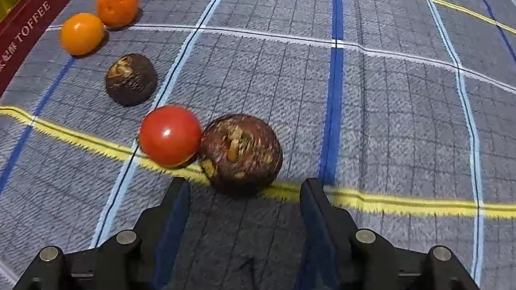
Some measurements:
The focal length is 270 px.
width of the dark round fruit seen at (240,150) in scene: 3.7 centimeters
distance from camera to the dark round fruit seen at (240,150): 11.7 centimeters
